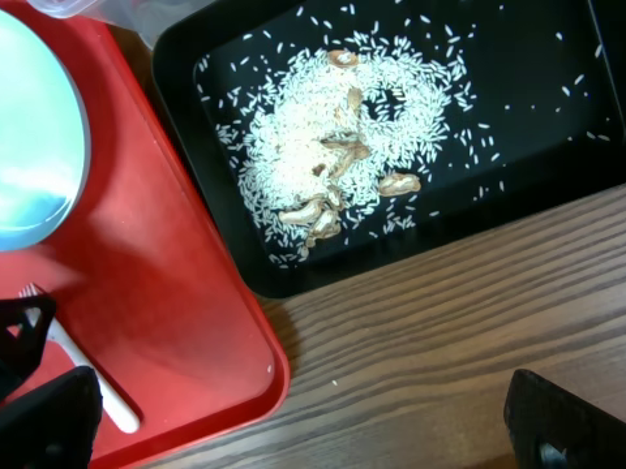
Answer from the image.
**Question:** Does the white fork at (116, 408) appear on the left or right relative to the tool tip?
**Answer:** left

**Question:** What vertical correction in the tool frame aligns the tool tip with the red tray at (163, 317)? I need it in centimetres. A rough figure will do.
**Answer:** down 14 centimetres

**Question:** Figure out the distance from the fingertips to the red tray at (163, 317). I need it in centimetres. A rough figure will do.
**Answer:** about 28 centimetres

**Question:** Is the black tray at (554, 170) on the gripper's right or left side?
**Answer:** right

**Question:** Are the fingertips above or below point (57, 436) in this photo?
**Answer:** above

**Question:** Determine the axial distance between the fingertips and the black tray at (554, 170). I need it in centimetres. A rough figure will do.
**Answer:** about 19 centimetres

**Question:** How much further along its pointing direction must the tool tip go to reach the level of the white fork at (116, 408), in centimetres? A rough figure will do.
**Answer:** about 20 centimetres

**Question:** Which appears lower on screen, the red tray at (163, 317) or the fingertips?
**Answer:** the fingertips

